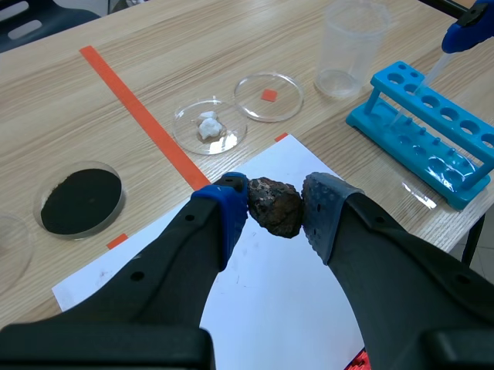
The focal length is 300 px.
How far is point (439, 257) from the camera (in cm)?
8.0
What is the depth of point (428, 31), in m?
0.51
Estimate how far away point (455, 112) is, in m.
0.30
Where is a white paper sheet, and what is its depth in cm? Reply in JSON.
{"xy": [279, 312], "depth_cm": 26.6}
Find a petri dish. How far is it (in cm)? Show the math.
Location: (268, 96)
Opposite edges: (235, 97), (303, 97)
Apparent size = 303 - 235 = 68 px
True size ≈ 9.4 cm
Distance from the camera = focal length * true size / apparent size = 300 * 9.4 / 68 = 41.5 cm
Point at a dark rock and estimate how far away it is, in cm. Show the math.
Location: (275, 202)
Opposite edges: (248, 207), (302, 207)
Apparent size = 302 - 248 = 54 px
True size ≈ 2.6 cm
Distance from the camera = focal length * true size / apparent size = 300 * 2.6 / 54 = 14.4 cm
